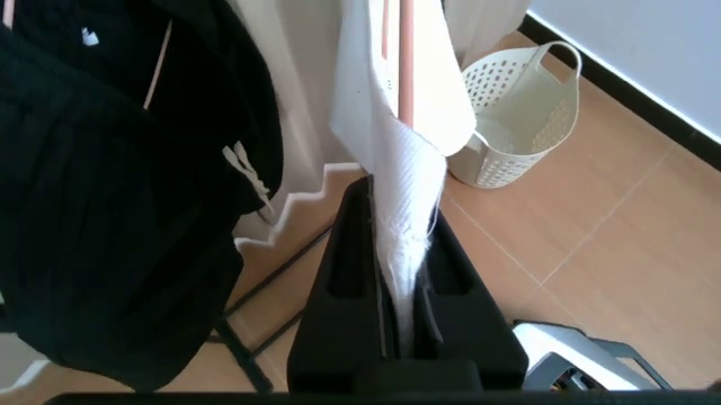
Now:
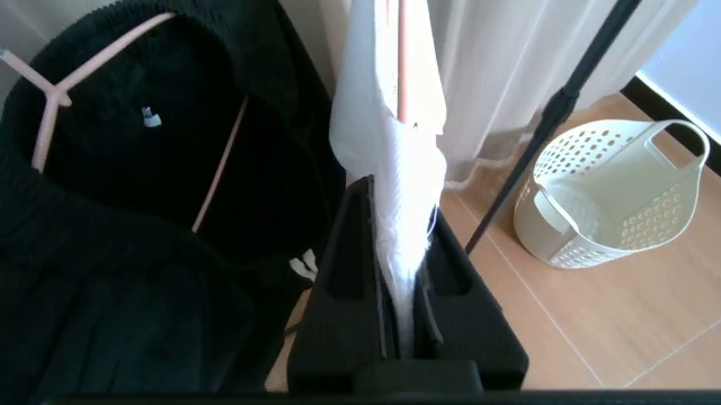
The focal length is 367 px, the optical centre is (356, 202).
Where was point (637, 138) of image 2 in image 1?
[529, 64]
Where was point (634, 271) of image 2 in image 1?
[547, 181]
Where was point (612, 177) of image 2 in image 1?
[517, 102]
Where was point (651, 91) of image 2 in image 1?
[537, 23]
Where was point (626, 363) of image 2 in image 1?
[549, 256]
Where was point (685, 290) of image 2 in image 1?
[587, 189]
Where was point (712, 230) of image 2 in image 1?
[602, 136]
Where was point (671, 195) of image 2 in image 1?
[562, 107]
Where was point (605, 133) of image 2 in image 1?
[504, 63]
